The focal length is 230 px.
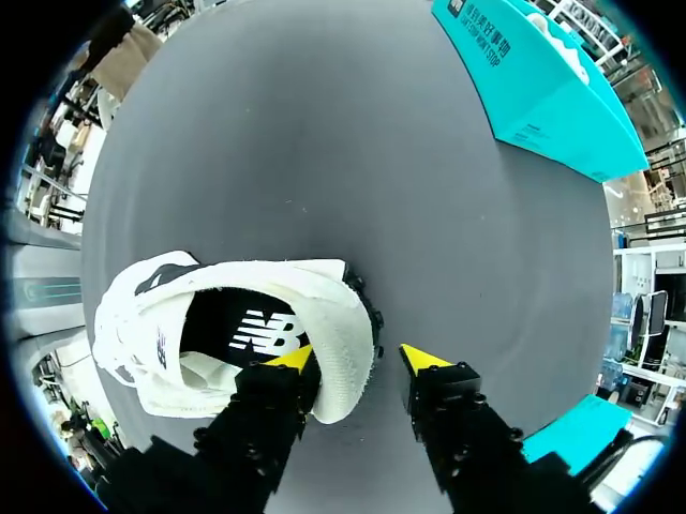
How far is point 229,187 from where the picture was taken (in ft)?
0.57

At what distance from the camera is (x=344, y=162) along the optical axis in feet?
0.60

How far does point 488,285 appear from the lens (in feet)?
0.62

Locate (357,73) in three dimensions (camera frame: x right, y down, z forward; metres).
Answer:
(-0.003, -0.214, 0.186)

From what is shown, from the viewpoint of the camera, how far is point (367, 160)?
0.602 ft

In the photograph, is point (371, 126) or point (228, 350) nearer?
point (228, 350)

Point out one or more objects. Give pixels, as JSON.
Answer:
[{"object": "shoe", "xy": [330, 315]}]

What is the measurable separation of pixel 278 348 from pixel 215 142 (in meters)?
0.21

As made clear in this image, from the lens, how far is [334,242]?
0.18 meters

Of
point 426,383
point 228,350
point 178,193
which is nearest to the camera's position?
point 426,383

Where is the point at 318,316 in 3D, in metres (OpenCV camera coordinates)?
(-0.016, 0.021, 0.087)

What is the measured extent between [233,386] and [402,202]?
189 millimetres

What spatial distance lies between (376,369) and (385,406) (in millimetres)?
42

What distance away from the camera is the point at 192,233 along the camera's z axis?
17.0cm

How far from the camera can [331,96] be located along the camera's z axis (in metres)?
0.18

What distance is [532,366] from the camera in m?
0.19

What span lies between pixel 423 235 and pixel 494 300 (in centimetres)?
9.7

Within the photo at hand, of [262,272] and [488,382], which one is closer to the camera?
[262,272]
